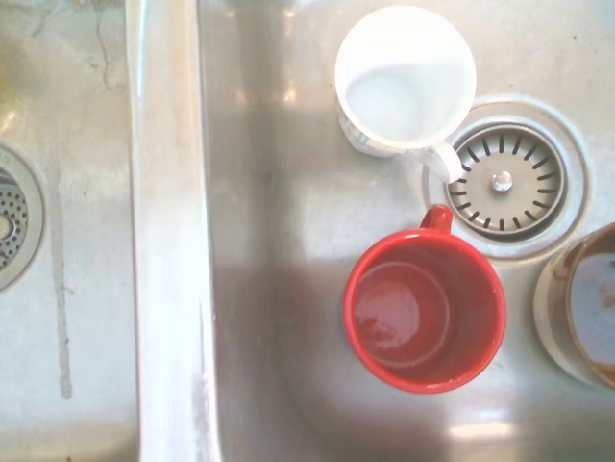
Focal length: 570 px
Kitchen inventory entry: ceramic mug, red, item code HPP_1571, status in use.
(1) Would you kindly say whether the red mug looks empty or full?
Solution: It looks empty
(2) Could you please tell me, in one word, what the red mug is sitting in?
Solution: Sink
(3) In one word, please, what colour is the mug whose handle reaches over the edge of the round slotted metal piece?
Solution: White
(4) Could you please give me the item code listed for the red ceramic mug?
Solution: HPP_1571
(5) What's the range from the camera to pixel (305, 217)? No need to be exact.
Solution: Maybe 0.43 metres.
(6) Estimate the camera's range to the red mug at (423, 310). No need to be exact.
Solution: Its depth is about 0.42 metres.
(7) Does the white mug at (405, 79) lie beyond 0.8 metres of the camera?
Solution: Nope.
